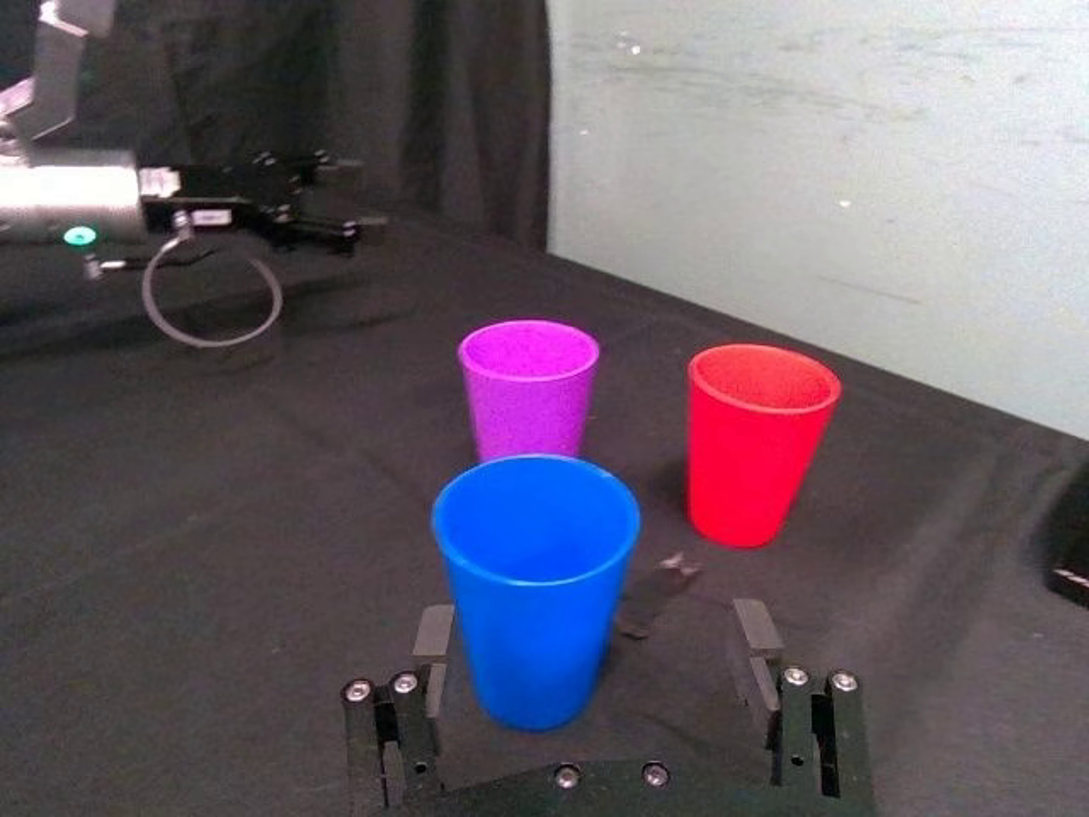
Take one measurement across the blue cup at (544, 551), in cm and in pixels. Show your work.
Actual size ≈ 9.1 cm
Edge pixels: (520, 456), (583, 705)
Size in the image = √((583 − 520)² + (705 − 456)²) = 257 px
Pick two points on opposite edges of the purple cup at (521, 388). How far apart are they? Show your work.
Actual size ≈ 5.7 cm
Edge pixels: (467, 392), (591, 385)
Size in the image = √((591 − 467)² + (392 − 385)²) = 124 px
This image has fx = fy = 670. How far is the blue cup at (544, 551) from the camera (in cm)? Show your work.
Depth = focal length × actual size / size in the image = 670 × 9.1 / 257 = 23.7 cm
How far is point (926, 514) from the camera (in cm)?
34.7
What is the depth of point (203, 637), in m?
0.265
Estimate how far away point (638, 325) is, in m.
0.543
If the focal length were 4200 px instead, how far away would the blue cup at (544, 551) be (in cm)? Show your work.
Depth = focal length × actual size / size in the image = 4200 × 9.1 / 257 = 148.7 cm
